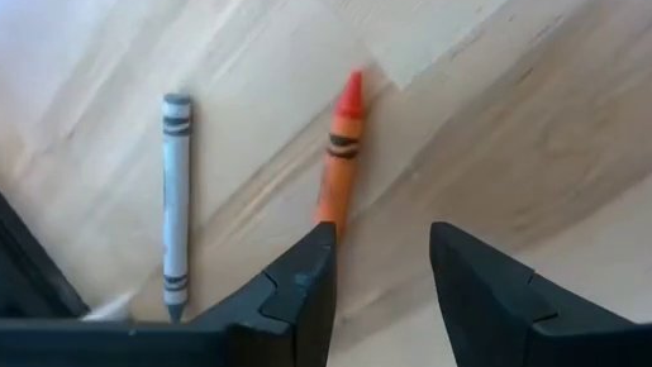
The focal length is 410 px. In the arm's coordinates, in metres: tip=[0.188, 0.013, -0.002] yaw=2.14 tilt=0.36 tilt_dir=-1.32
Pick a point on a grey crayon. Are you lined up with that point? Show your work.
Grey crayon: at (174, 204)
Going straight down, the gripper lands at: (402, 226)
Offset right in the image ≈ -0.082 m
Offset up in the image ≈ -0.001 m
Image right, in the arm's axes = (cos(yaw), sin(yaw)) = (cos(2.14), sin(2.14)) = (-0.539, 0.842)
Image up, in the arm's axes = (-sin(yaw), cos(yaw)) = (-0.842, -0.539)
Move = offset right * image right + offset up * image up = -0.082 * (-0.539, 0.842) + (-0.001) * (-0.842, -0.539) = (0.045, -0.069) m
New position = tip + move = (0.188, 0.013) + (0.045, -0.069) = (0.233, -0.056) m
Length of the move = sqrt(0.045^2 + (-0.069)^2) = 0.082 m
Lined up (within 0.02 m)? 0.082 >= 0.02, so no
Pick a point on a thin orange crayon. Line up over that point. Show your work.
Thin orange crayon: at (339, 152)
Going straight down, the gripper lands at: (402, 226)
Offset right in the image ≈ -0.018 m
Offset up in the image ≈ 0.022 m
Image right, in the arm's axes = (cos(yaw), sin(yaw)) = (cos(2.14), sin(2.14)) = (-0.539, 0.842)
Image up, in the arm's axes = (-sin(yaw), cos(yaw)) = (-0.842, -0.539)
Move = offset right * image right + offset up * image up = -0.018 * (-0.539, 0.842) + 0.022 * (-0.842, -0.539) = (-0.009, -0.027) m
New position = tip + move = (0.188, 0.013) + (-0.009, -0.027) = (0.179, -0.014) m
Length of the move = sqrt((-0.009)^2 + (-0.027)^2) = 0.028 m
Lined up already (within 0.02 m)? 0.028 >= 0.02, so no
